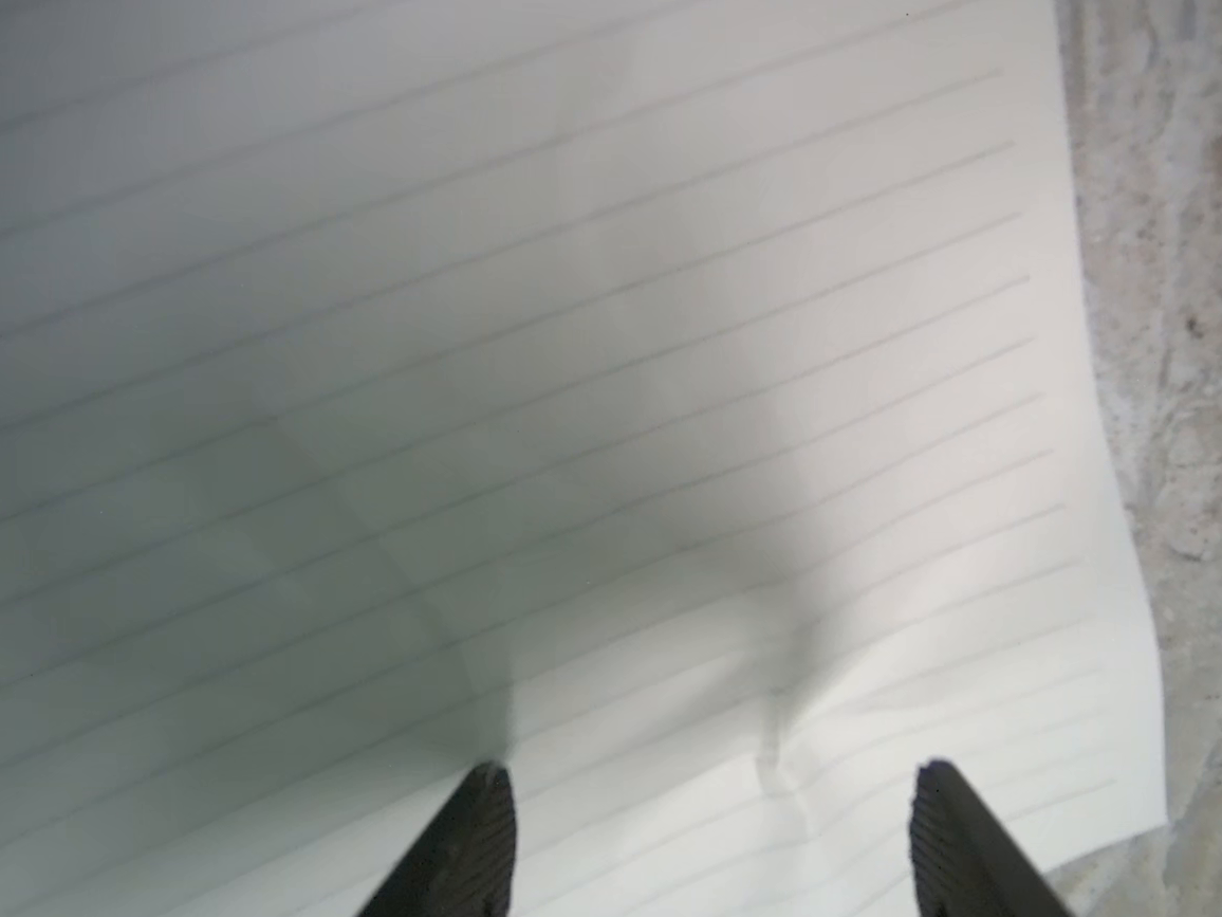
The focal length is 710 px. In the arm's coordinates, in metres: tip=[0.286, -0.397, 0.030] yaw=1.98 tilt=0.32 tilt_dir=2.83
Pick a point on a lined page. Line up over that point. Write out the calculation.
Lined page: pixel (397, 312)
Spot straight below the gripper: (690, 693)
Offset right in the image ≈ -0.036 m
Offset up in the image ≈ 0.059 m
Image right, in the arm's axes = (cos(yaw), sin(yaw)) = (cos(1.98), sin(1.98)) = (-0.398, 0.917)
Image up, in the arm's axes = (-sin(yaw), cos(yaw)) = (-0.917, -0.398)
Move = offset right × image right + offset up × image up = -0.036 × (-0.398, 0.917) + 0.059 × (-0.917, -0.398) = (-0.040, -0.056) m
Goal = tip + move = (0.286, -0.397) + (-0.040, -0.056) = (0.246, -0.453) m
Distance to move = √((-0.040)² + (-0.056)²) = 0.069 m
Already lined up (within 0.02 m)? 0.069 ≥ 0.02, so no
